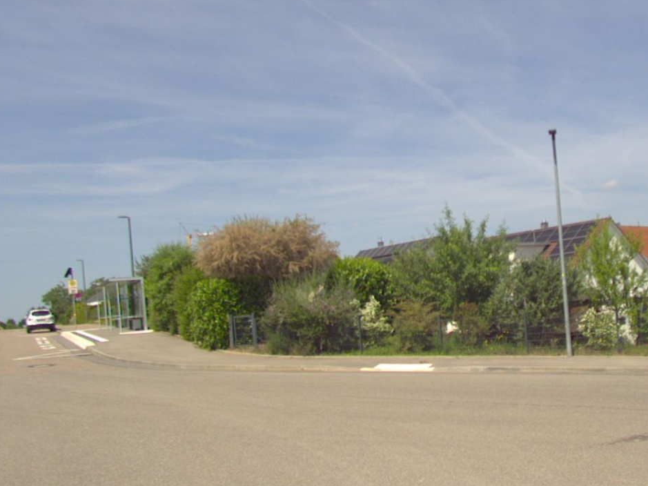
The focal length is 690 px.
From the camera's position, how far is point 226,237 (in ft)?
77.0

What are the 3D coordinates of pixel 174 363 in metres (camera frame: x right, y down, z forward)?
(-4.38, 3.49, 20.99)

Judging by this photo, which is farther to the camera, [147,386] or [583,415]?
[147,386]

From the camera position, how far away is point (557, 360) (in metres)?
17.5

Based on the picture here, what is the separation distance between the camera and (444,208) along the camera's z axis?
24.3 m

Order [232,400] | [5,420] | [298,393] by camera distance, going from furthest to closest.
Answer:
[298,393] > [232,400] > [5,420]

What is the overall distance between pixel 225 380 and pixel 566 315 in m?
9.06

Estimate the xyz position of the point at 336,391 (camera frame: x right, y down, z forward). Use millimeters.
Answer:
(252, 2776, 13202)

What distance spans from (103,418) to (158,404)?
5.46 ft

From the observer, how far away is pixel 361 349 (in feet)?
67.6

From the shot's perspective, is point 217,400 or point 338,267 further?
point 338,267

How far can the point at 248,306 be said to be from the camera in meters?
23.7

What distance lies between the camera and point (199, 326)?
23610 mm

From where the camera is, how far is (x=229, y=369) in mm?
19520

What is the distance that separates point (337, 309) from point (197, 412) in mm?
10728

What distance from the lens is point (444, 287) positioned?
23945 mm

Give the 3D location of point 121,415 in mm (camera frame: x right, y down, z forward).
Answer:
(-2983, 2511, 10589)

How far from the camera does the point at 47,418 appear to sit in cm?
1068

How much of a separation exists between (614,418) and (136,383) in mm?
11233

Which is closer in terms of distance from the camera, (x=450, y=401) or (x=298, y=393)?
(x=450, y=401)

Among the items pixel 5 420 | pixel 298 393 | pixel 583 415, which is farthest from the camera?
pixel 298 393

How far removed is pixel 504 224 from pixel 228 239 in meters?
10.0

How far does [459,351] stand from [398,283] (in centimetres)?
464
